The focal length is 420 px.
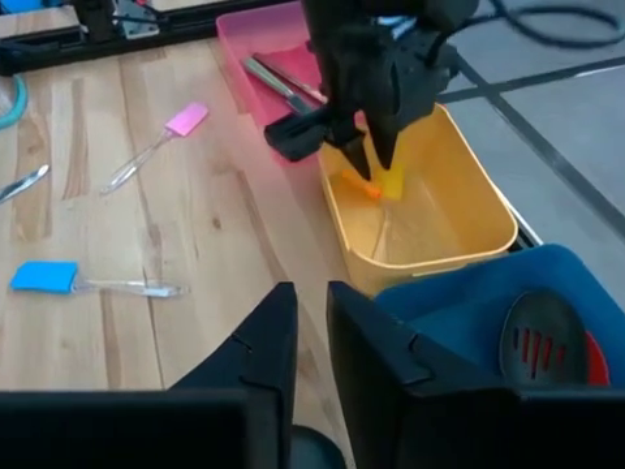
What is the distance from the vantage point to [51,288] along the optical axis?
1.264 feet

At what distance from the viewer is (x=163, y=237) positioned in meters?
0.43

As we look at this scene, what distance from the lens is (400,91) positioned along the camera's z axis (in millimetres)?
326

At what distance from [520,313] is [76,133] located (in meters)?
0.54

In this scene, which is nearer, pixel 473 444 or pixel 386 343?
pixel 473 444

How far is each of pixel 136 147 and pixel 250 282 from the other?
0.793 ft

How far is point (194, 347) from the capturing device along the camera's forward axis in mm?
369

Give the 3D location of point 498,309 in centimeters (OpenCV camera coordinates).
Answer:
(17.0, 6.9, 40.5)

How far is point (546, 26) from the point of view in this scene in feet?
7.99

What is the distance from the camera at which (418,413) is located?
0.193 ft

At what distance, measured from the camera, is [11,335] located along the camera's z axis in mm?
362

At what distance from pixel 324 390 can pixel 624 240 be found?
5.432ft

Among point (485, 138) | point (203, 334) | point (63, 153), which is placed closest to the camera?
point (203, 334)

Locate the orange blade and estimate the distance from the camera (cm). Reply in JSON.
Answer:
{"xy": [373, 188], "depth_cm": 48.2}

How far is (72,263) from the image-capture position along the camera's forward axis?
1.320ft

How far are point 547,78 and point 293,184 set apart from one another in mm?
2161

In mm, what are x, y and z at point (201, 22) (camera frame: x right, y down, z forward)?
(-177, -337, 657)

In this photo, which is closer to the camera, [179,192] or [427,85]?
[427,85]
